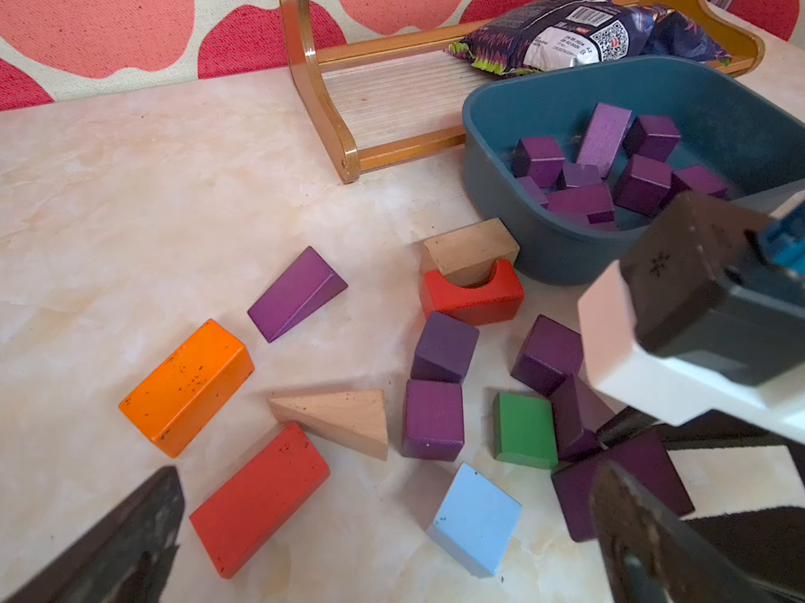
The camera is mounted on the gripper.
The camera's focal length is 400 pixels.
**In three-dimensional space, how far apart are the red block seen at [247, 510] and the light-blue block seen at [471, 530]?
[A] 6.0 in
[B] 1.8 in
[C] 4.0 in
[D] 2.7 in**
C

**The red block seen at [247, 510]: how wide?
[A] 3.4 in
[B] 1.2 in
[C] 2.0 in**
B

